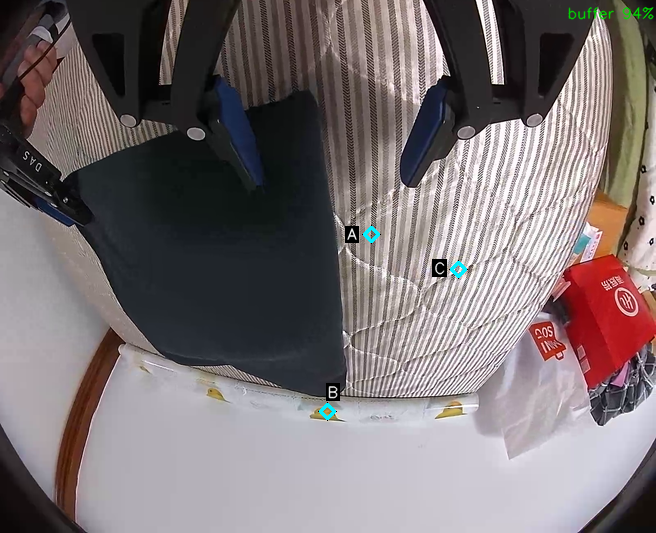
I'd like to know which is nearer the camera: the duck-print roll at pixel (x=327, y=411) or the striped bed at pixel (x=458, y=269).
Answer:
The striped bed.
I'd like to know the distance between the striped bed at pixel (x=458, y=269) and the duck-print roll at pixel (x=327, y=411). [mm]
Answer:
~360 mm.
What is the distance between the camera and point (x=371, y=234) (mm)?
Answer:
~197 mm.
